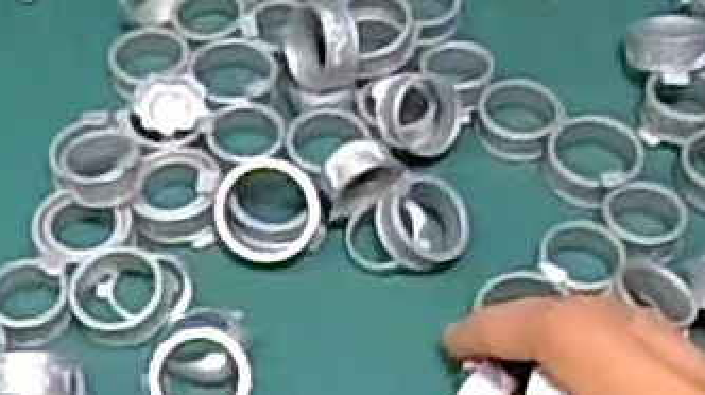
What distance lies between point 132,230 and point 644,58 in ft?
0.521

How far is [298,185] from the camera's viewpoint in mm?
397

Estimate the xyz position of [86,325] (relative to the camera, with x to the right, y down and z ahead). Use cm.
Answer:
(-6.9, 3.3, 38.1)

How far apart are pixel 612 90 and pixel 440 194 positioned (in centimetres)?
7.6

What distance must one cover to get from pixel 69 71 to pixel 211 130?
0.191 ft

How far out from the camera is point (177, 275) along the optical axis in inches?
15.26

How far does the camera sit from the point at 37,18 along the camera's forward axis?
45.9 centimetres

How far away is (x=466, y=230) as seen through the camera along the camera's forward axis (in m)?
0.400

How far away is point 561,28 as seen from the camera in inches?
18.13

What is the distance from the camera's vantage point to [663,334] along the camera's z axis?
0.334 meters

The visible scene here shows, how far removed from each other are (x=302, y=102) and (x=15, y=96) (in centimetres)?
8.8

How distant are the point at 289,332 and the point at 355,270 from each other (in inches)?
1.06

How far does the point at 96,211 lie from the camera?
1.319ft

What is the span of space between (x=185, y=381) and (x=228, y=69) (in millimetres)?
104

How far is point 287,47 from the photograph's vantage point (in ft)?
1.432

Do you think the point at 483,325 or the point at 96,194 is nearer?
the point at 483,325

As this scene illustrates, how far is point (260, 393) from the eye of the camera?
36.8 cm

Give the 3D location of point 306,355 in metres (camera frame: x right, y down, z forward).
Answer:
(-0.012, 0.040, 0.376)

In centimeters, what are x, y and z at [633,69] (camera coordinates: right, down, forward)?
(8.3, -3.8, 44.2)
